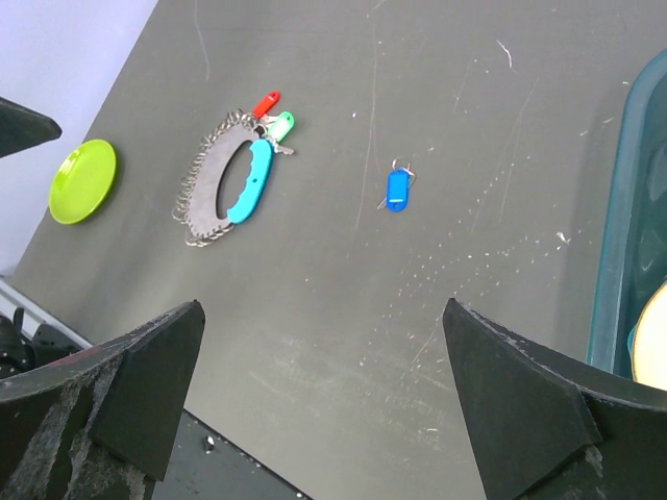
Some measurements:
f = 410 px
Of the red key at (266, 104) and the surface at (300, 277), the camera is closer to the surface at (300, 277).
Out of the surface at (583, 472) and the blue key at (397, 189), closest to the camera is the surface at (583, 472).
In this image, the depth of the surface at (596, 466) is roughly 65 millimetres.
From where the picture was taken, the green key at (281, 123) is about 523 millimetres away.
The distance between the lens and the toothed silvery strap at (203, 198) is 560 millimetres.
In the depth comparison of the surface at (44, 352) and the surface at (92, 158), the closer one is the surface at (44, 352).
